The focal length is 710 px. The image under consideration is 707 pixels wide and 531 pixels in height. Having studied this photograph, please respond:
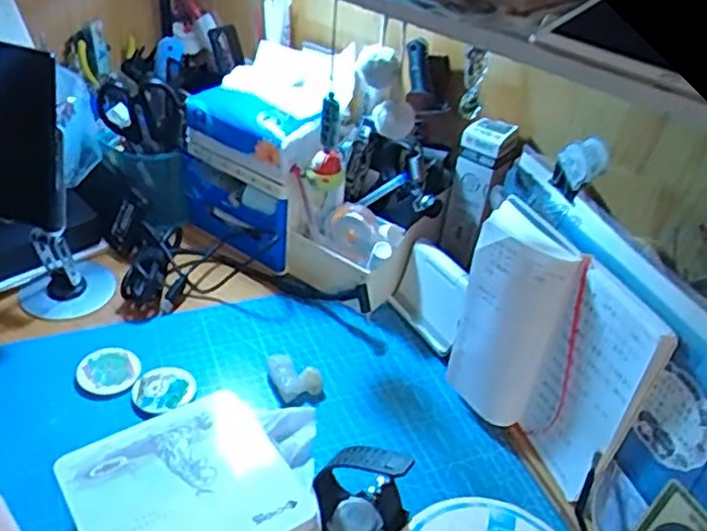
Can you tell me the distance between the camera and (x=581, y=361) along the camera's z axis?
569 millimetres

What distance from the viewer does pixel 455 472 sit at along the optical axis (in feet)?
2.079

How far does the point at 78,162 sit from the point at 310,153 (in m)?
0.267

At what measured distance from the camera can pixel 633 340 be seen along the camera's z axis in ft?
1.659

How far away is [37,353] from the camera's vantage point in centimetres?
69.1

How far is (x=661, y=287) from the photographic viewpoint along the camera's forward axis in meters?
0.498

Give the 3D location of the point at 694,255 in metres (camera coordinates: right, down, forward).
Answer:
(0.358, -0.010, 0.740)

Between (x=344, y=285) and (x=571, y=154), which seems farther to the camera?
(x=344, y=285)

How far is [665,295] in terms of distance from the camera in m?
0.493

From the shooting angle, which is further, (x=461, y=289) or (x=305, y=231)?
(x=305, y=231)

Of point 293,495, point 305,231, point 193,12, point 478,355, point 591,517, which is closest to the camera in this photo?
point 293,495

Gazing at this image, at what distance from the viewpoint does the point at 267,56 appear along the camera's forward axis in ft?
3.051

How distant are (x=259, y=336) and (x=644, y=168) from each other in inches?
17.45

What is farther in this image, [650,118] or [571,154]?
[650,118]

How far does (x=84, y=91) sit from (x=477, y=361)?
1.800 feet

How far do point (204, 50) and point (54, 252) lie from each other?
1.485ft

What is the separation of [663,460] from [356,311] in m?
0.365

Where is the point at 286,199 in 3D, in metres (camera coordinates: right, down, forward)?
(-0.075, -0.074, 0.791)

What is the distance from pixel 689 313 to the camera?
47.3 centimetres

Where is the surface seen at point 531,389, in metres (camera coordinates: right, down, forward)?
(0.159, 0.111, 0.633)

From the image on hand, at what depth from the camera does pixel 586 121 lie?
77.1cm

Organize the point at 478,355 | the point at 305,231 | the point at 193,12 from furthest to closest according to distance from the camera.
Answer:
the point at 193,12 > the point at 305,231 > the point at 478,355

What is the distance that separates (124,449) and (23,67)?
13.93 inches
